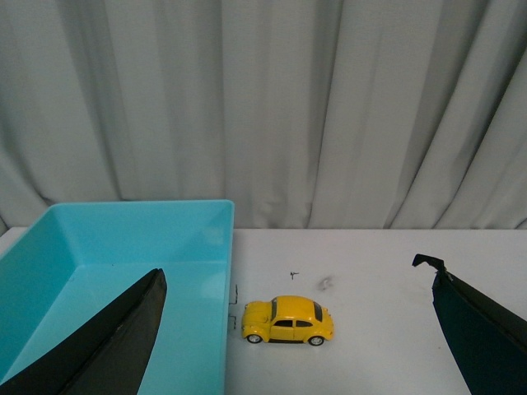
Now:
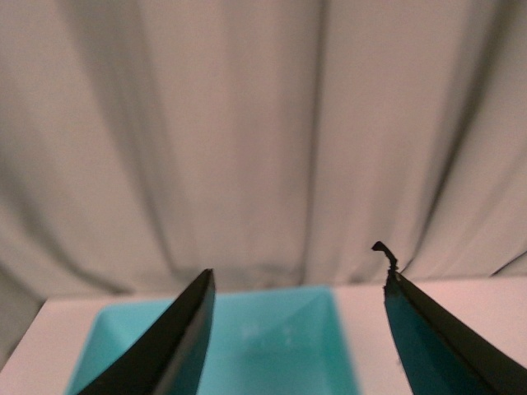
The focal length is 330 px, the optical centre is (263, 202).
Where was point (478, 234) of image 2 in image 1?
[360, 155]
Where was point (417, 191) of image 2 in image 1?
[304, 109]
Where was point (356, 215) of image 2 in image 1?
[260, 127]
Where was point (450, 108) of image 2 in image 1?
[317, 39]
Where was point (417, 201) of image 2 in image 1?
[305, 118]
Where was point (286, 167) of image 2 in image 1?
[203, 80]
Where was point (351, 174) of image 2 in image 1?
[250, 88]
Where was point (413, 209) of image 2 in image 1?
[304, 126]
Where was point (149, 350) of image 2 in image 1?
on the gripper
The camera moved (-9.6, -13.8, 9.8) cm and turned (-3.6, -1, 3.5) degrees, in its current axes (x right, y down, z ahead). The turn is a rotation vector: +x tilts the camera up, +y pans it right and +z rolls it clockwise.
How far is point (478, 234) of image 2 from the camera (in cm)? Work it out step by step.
In image 1: (360, 155)
Lens distortion: small
With the camera's turn undone = (360, 155) rotated by (3.6, 1, -3.5) degrees = (364, 127)
Parallax in x = 364 − 478 = -114 px
Pixels from centre = 364 − 263 = 101 px
Depth = (focal length × move right − pixels from centre × move ahead) / parallax = (330 × (-9.6) − 101 × 9.8) / (-114) = (-3168 − 989.8) / (-114) = -4157.8 / (-114) = 36.5 cm
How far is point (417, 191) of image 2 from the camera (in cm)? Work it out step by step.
In image 1: (304, 109)
Lens distortion: small
With the camera's turn undone = (304, 109) rotated by (3.6, 1, -3.5) degrees = (304, 83)
Parallax in x = 304 − 417 = -113 px
Pixels from centre = 304 − 263 = 41 px
Depth = (focal length × move right − pixels from centre × move ahead) / parallax = (330 × (-9.6) − 41 × 9.8) / (-113) = (-3168 − 401.8) / (-113) = -3569.8 / (-113) = 31.6 cm
